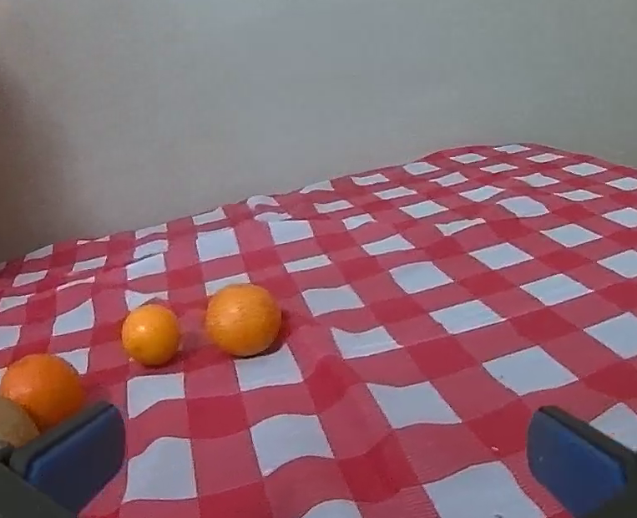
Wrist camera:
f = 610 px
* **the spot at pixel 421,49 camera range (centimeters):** 63.5
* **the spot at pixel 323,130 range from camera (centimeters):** 63.5
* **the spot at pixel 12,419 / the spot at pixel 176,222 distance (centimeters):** 38.1
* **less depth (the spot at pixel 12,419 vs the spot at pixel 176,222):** spot at pixel 12,419
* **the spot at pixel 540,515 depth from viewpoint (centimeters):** 17.9
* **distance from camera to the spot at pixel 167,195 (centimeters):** 61.3
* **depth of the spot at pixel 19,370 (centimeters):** 26.6
